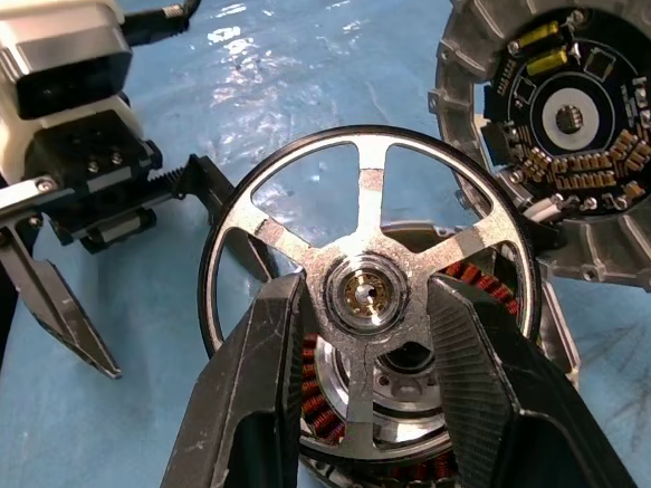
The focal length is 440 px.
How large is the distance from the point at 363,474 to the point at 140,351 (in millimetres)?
124

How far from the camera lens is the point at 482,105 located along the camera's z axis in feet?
0.45

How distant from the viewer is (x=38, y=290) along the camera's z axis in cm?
16.0

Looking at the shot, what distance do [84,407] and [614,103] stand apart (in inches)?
8.45

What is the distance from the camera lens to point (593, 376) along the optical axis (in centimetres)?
15.1

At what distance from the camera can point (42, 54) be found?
134 mm

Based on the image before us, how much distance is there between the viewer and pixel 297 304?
8.4 cm

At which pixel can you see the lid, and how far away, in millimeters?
(564, 122), 117 millimeters

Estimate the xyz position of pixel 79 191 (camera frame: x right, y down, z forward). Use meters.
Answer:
(-0.100, -0.021, 0.176)

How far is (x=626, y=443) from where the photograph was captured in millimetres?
136

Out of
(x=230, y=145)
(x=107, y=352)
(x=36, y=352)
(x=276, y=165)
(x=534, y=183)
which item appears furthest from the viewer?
(x=230, y=145)

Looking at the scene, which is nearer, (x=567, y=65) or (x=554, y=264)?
(x=567, y=65)

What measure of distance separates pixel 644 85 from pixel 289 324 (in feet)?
0.31

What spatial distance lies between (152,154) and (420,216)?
0.13 metres

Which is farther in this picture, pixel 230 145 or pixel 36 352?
pixel 230 145

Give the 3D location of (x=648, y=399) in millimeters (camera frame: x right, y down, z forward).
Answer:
(104, 50, 143)

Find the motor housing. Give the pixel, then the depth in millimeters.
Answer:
(409, 422), 121 millimeters

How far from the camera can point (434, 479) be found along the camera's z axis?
113 millimetres

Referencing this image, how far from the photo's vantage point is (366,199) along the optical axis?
0.336 ft

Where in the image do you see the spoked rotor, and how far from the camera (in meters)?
[370, 293], 0.101 meters
